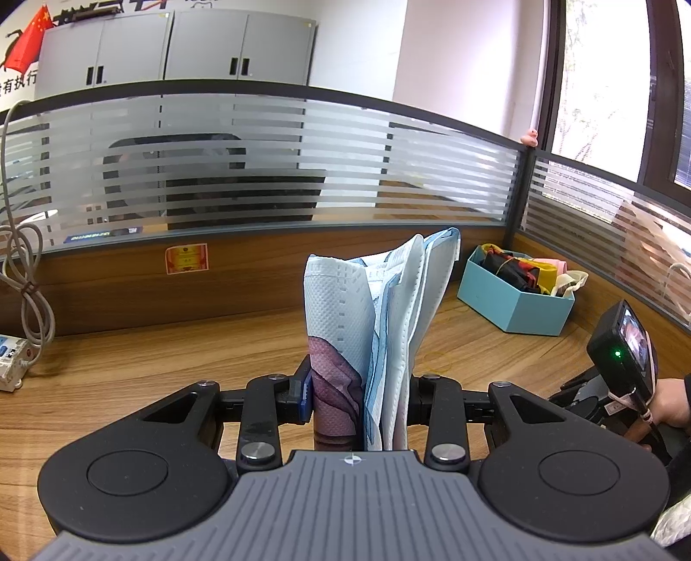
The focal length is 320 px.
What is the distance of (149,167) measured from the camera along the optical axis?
334mm

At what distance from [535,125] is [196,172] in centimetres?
171.8

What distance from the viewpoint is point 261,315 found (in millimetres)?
496

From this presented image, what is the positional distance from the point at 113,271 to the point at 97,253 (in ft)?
0.116

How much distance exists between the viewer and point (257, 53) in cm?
158.8

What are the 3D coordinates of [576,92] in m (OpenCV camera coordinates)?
(1.192, -1.035, 1.196)

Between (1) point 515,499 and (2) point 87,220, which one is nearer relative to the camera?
(1) point 515,499

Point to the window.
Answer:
(605, 86)

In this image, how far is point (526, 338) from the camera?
1.782 ft

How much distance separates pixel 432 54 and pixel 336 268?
1.466 m

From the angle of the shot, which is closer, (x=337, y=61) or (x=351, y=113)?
(x=351, y=113)

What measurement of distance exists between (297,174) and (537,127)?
5.235 ft

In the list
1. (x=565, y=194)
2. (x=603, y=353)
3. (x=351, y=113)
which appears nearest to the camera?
(x=603, y=353)

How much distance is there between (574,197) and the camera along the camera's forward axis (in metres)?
0.608

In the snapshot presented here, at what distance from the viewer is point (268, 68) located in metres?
1.676

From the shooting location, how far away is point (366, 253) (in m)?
0.558

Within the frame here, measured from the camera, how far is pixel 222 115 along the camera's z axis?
35.1 cm

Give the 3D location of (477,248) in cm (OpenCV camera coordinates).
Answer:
(26.3, -7.8, 65.5)
